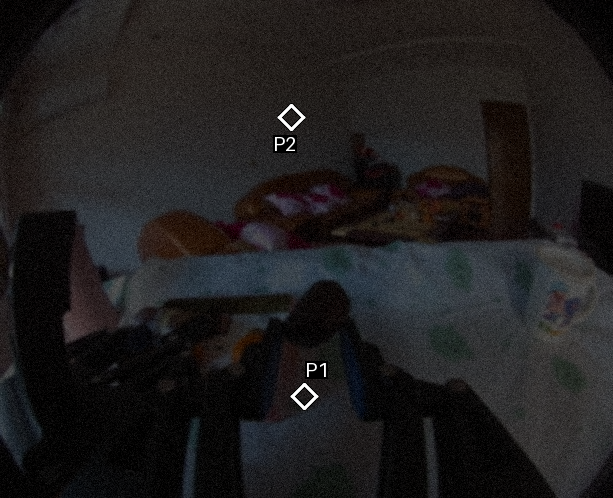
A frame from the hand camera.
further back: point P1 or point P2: point P2
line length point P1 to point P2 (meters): 3.70
